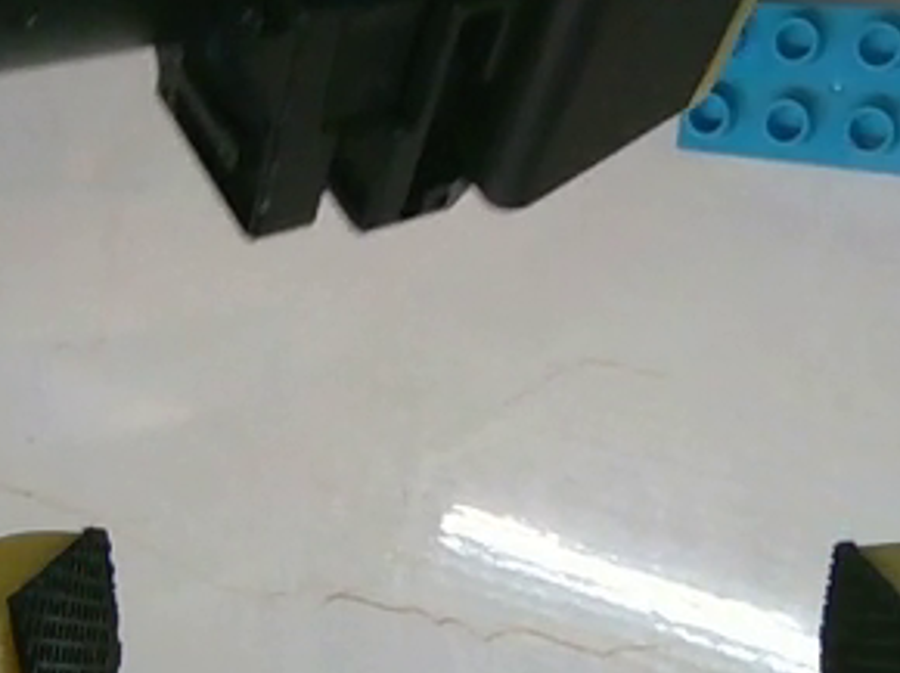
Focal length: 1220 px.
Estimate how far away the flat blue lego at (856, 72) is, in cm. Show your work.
True span ~ 3.1 cm
Opposite edges: (847, 168), (863, 8)
Span in pixels = sqrt((863 - 847)**2 + (168 - 8)**2) = 161 px
Depth = focal length * true span / span in pixels = 1220 * 3.1 / 161 = 23.5 cm
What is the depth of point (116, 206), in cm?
36.6
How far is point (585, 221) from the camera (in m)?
0.285
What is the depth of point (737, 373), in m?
0.265
